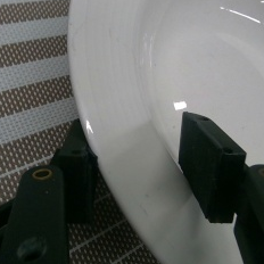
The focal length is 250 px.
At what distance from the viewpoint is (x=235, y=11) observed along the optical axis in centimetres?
16.4

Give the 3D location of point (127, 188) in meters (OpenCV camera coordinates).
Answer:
(-0.001, 0.016, 0.072)

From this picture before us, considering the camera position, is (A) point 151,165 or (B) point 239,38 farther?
(B) point 239,38

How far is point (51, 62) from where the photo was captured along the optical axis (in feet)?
0.39

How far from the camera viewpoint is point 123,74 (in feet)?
0.28

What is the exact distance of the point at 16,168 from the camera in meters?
0.10

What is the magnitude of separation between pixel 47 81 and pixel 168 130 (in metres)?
0.06

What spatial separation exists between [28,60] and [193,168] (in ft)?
0.29

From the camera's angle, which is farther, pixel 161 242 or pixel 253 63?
pixel 253 63

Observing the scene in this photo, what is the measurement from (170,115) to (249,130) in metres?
0.06

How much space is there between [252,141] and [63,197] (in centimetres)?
11.4

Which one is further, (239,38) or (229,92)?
(239,38)

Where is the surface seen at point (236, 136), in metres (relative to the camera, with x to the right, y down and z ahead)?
(0.055, 0.002, 0.135)

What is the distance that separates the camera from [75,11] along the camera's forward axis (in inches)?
3.12

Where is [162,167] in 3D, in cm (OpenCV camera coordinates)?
(1.0, 1.2, 8.2)

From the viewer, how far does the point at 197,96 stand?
0.431 feet

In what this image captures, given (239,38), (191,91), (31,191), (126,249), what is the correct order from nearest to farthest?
(31,191) < (126,249) < (191,91) < (239,38)

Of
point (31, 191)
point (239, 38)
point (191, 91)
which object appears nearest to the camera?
point (31, 191)

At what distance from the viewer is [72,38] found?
0.248ft

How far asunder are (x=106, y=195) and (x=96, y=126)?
43mm

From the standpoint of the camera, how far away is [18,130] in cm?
10.1

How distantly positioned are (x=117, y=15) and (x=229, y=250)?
0.09m

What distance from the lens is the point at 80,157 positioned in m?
0.07
